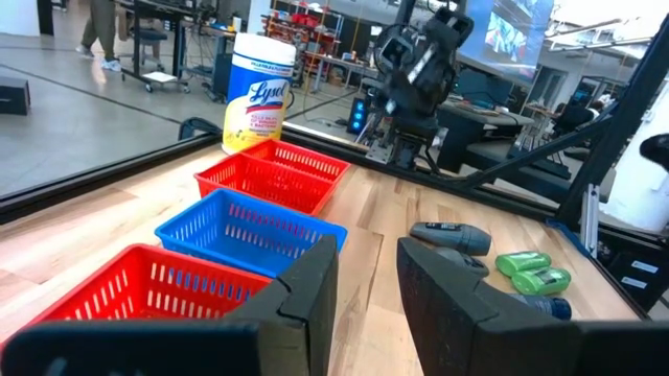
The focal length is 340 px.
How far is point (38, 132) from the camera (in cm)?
219.4
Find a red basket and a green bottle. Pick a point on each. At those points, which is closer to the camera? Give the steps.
Red basket: at (273, 150), depth ≈ 58.0 cm
Green bottle: at (512, 262), depth ≈ 48.5 cm
Comparison: 48.5 < 58.0
Closer to the camera: green bottle
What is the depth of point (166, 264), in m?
0.267
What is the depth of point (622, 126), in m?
0.678
